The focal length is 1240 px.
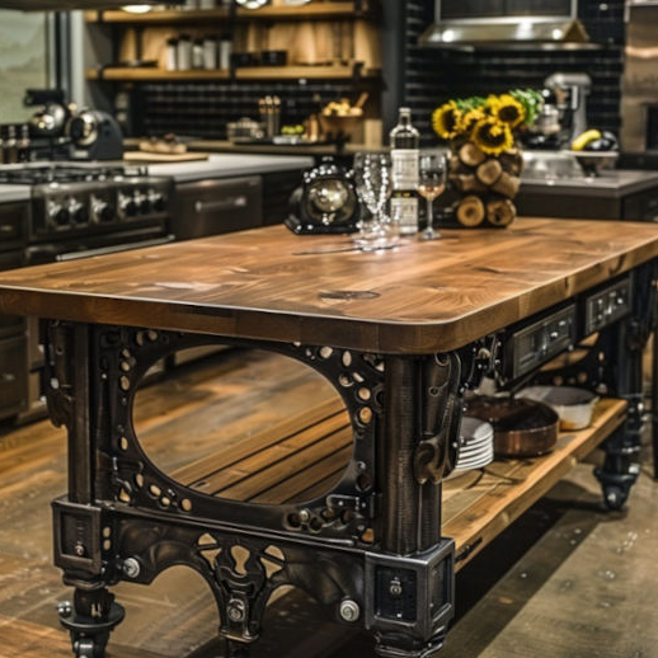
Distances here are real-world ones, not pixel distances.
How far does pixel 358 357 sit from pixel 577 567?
4.55 feet

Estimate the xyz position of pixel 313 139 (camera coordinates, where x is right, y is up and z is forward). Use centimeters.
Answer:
(-10, 120, 783)

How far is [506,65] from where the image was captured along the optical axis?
832cm

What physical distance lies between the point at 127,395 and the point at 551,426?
3.99ft

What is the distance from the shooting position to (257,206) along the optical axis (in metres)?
6.36

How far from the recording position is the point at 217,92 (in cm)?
869

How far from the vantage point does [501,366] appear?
8.91 ft

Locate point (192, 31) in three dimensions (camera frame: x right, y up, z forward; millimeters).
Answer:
(-950, 2073, 8616)

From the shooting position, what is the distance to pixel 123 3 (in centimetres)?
580

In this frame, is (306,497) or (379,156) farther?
(379,156)

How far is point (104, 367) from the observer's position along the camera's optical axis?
262 centimetres

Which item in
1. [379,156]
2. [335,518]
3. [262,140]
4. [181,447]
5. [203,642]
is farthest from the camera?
[262,140]

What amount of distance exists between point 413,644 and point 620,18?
648 centimetres

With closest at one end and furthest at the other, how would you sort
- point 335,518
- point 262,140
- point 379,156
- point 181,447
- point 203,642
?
1. point 335,518
2. point 203,642
3. point 379,156
4. point 181,447
5. point 262,140

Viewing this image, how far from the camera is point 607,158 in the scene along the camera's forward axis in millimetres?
6089

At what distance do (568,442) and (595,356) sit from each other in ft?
2.15

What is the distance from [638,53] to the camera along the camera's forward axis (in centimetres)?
766

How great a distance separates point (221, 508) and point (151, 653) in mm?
529

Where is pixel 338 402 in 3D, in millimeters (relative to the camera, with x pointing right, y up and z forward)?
(28, -214, 3648)

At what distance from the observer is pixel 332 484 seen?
2779mm

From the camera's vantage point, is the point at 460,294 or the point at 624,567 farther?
the point at 624,567

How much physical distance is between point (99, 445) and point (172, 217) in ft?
10.0

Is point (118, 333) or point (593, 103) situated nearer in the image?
point (118, 333)
